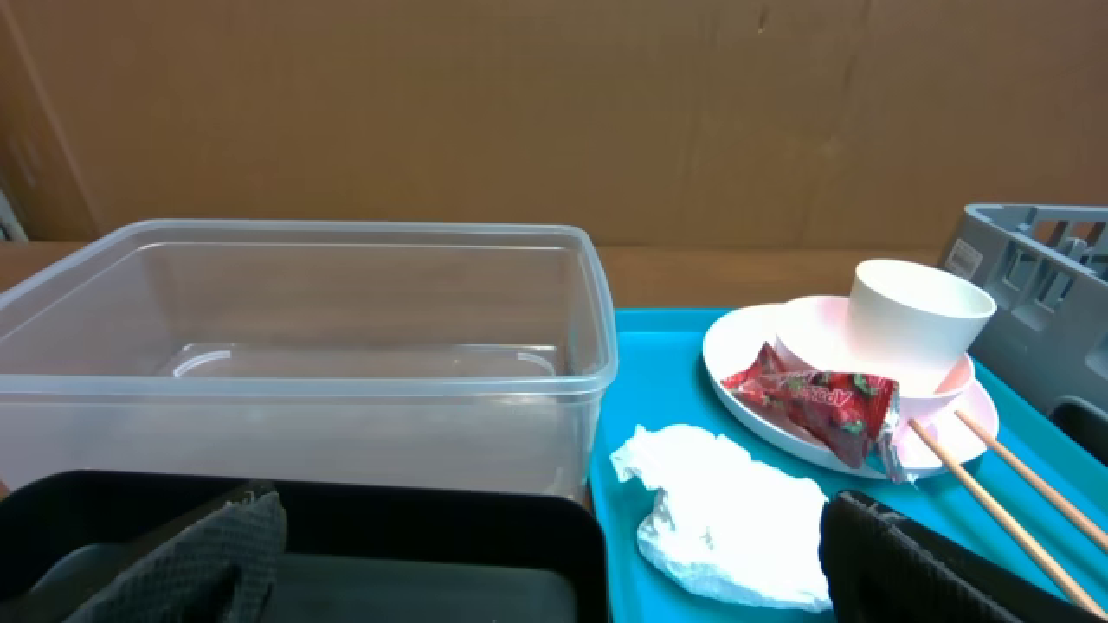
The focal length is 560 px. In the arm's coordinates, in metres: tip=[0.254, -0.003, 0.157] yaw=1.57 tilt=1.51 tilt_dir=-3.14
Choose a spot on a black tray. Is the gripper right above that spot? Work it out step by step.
Black tray: pixel (347, 554)
Spot straight below the gripper: below the image
Gap right in the image ≈ -0.094 m
Gap up in the image ≈ 0.113 m
Image right, in the arm's axes = (cos(yaw), sin(yaw)) = (cos(1.57), sin(1.57)) = (0.001, 1.000)
Image up, in the arm's axes = (-sin(yaw), cos(yaw)) = (-1.000, 0.001)
Move = gap right × image right + gap up × image up = -0.094 × (0.001, 1.000) + 0.113 × (-1.000, 0.001) = (-0.113, -0.094) m
Target = tip + move = (0.254, -0.003) + (-0.113, -0.094) = (0.141, -0.097) m
Length of the move = √((-0.113)² + (-0.094)²) = 0.147 m
Lined up (within 0.02 m)? 0.147 ≥ 0.02, so no
